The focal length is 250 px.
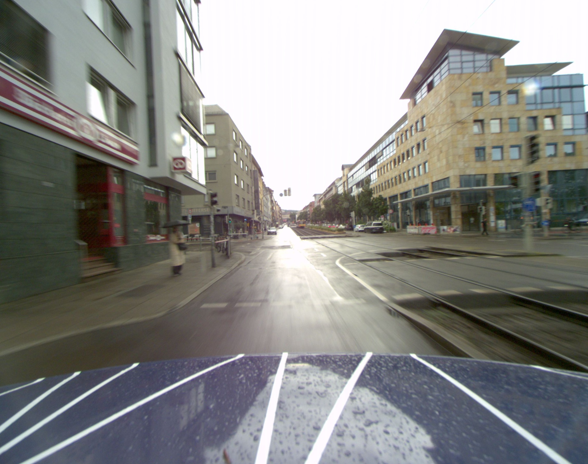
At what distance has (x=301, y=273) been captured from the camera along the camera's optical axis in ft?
30.0

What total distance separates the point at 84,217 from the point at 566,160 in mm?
46214

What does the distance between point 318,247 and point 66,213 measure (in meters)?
14.6

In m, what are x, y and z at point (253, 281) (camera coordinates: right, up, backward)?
(-1.34, -1.59, -8.03)

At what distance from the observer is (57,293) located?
6248 mm

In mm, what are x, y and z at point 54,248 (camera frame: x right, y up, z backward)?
(-6244, -438, -6261)

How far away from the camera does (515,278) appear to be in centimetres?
692

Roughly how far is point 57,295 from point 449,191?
34.5 m

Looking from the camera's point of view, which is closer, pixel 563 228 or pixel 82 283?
pixel 82 283

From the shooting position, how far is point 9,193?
17.2ft

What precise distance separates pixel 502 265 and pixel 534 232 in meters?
24.8

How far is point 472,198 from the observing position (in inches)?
1207

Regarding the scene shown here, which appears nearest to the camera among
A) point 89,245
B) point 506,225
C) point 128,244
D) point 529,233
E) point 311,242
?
point 89,245

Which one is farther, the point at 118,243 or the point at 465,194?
the point at 465,194

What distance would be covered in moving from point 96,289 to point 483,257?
45.7 feet

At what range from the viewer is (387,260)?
1099cm

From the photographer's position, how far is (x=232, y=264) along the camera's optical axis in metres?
11.2

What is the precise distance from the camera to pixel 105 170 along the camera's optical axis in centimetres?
850

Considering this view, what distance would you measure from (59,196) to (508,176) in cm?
4064

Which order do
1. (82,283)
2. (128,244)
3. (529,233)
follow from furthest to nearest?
(529,233) > (128,244) > (82,283)

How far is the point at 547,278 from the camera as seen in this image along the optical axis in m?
6.73

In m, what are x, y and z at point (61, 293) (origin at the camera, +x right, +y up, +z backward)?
(-6.11, -1.62, -6.34)

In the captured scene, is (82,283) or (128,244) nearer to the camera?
(82,283)
